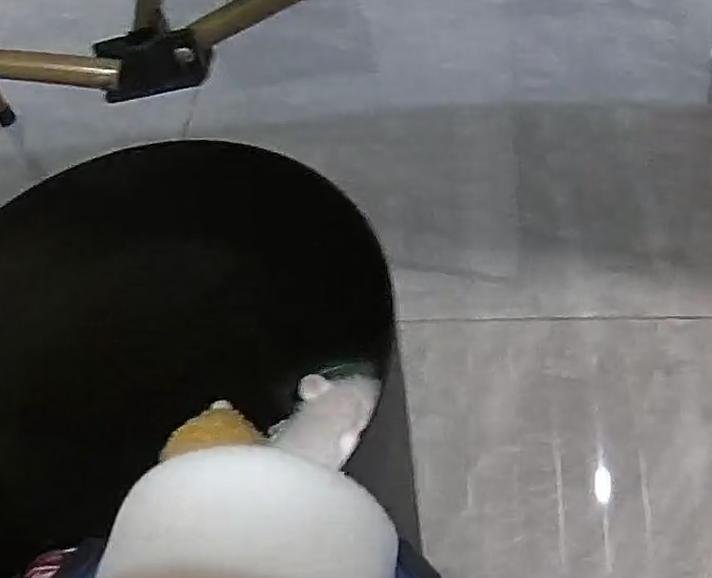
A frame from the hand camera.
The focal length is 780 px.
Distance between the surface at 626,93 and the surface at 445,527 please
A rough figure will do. about 48 centimeters
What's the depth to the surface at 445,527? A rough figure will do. about 50 centimeters
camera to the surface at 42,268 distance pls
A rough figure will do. about 36 centimeters
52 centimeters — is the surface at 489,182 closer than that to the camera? no
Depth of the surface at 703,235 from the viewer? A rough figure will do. about 61 centimeters
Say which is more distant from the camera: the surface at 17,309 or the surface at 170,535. the surface at 17,309
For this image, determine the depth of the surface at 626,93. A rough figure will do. about 74 centimeters
